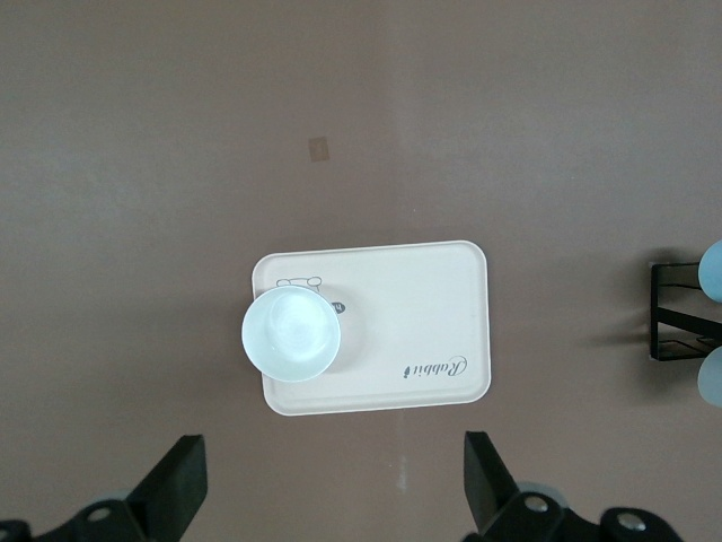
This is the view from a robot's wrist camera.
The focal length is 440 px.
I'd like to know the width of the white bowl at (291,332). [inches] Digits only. 4.7
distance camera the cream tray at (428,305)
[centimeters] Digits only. 58.1
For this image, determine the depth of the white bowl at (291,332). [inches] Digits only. 22.4
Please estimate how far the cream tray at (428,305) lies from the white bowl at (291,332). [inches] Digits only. 7.2
